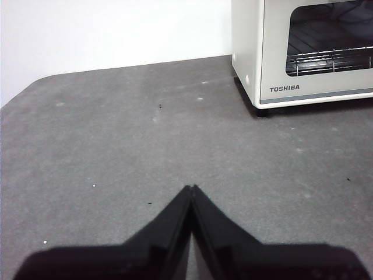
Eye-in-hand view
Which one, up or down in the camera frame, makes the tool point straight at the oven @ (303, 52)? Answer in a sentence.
To point right at the oven @ (303, 52), the image-frame shift for the gripper is up.

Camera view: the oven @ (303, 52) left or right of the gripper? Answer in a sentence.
Aligning the TCP with the oven @ (303, 52) requires a shift to the right.

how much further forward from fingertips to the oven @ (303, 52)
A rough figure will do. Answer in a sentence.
Along the gripper's pointing direction, the oven @ (303, 52) lies ahead of the fingertips by 26cm.

